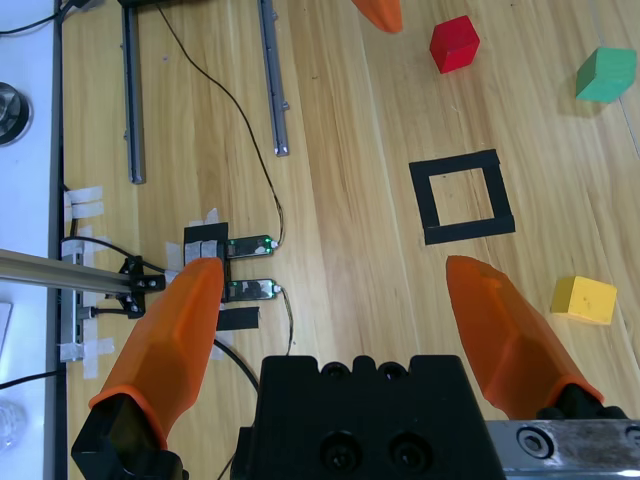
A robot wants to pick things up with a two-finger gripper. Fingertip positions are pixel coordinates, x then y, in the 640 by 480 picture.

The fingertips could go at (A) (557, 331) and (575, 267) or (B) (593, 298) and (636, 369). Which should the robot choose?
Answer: A

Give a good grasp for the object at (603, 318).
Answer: [[564, 340], [583, 263]]

